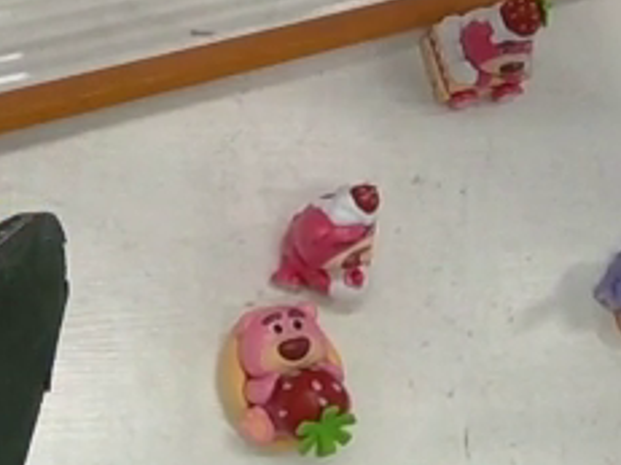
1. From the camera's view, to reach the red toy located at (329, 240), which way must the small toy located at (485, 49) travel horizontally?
Left.
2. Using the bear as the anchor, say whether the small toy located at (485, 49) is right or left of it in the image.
Right.
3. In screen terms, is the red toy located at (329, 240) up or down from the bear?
Up.
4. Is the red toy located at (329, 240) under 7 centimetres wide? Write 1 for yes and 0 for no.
1
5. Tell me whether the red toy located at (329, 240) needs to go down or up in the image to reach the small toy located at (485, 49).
Up.
